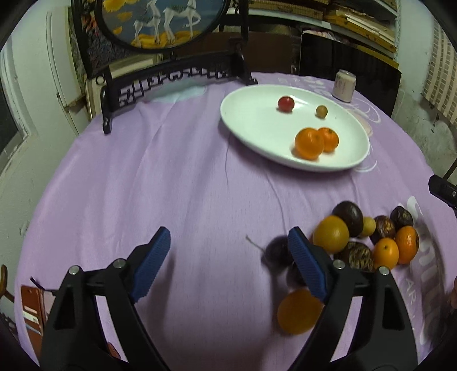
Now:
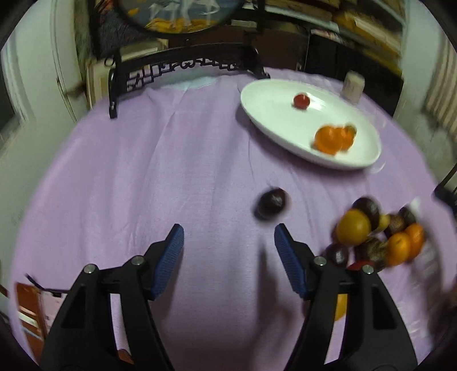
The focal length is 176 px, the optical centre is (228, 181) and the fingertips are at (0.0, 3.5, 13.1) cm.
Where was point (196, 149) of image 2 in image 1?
[177, 162]
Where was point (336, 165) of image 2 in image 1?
[317, 169]
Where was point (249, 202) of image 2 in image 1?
[222, 210]
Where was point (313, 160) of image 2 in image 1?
[292, 166]
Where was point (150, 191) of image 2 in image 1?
[135, 202]
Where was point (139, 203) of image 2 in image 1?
[125, 213]
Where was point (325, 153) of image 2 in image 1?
[305, 157]
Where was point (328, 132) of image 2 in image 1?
[308, 135]
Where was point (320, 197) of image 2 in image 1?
[298, 203]
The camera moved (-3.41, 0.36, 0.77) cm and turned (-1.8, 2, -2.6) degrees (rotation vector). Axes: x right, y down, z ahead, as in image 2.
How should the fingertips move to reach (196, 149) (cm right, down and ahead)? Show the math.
In image 1: (177, 162)
Lens distortion: small
With the camera's turn undone = (177, 162) rotated by (1.8, -2, 2.6) degrees = (171, 154)
Parallax in x = 171 - 196 = -25 px
Pixels from centre = 171 - 228 = -57 px
Depth = (focal length × move right - pixels from centre × move ahead) / parallax = (176 × (-3.41) - (-57) × 0.77) / (-25) = (-600.16 - (-43.89)) / (-25) = -556.27 / (-25) = 22.3 cm
Right of the camera ≈ -4.2 cm
Down from the camera ≈ -4.1 cm
Offset = (right, down, depth) - fingertips = (-4.2, -4.1, 22.3) - (0.0, 3.5, 13.1) = (-4.2, -7.6, 9.2) cm
Would closing now pinch that exact spot? no
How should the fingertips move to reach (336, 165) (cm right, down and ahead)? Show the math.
In image 1: (317, 169)
Lens distortion: too large to triangulate
Depth ≈ 17.8 cm
Right of the camera ≈ 12.6 cm
Down from the camera ≈ -1.8 cm
Offset = (right, down, depth) - fingertips = (12.6, -1.8, 17.8) - (0.0, 3.5, 13.1) = (12.6, -5.3, 4.7) cm
Would closing now pinch that exact spot? no
